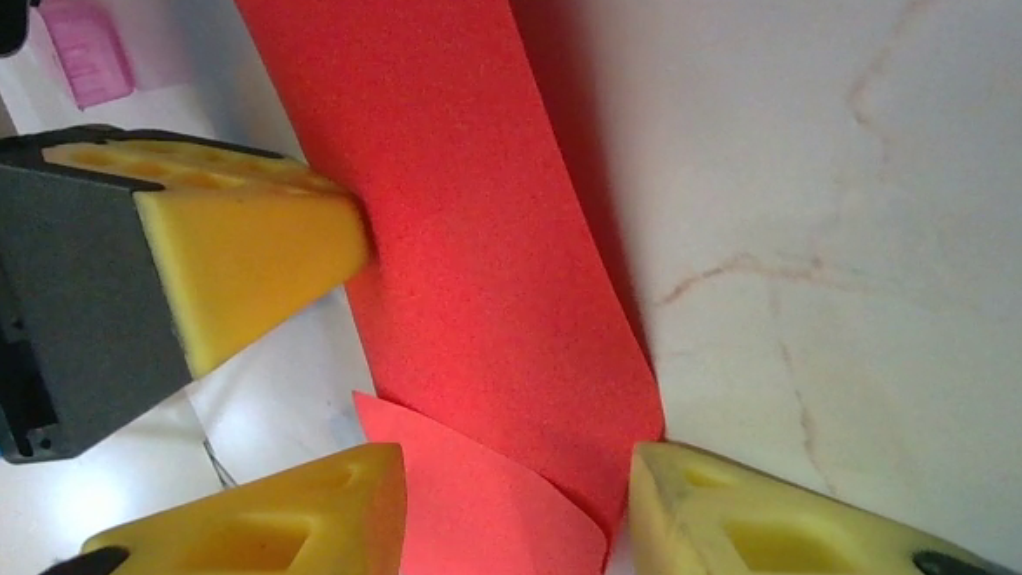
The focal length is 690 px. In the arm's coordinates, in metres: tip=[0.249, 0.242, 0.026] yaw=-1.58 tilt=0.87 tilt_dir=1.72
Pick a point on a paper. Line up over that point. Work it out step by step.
Paper: pixel (460, 215)
Spot straight below the gripper: (596, 420)
Error right in the image ≈ -0.031 m
Error up in the image ≈ 0.022 m
Image right, in the arm's axes = (cos(yaw), sin(yaw)) = (cos(-1.58), sin(-1.58)) = (-0.009, -1.000)
Image up, in the arm's axes = (-sin(yaw), cos(yaw)) = (1.000, -0.009)
Move = error right × image right + error up × image up = -0.031 × (-0.009, -1.000) + 0.022 × (1.000, -0.009) = (0.022, 0.031) m
New position = tip + move = (0.249, 0.242) + (0.022, 0.031) = (0.271, 0.273) m
Length of the move = √(0.022² + 0.031²) = 0.038 m
Lined up already (within 0.02 m)? 0.038 ≥ 0.02, so no
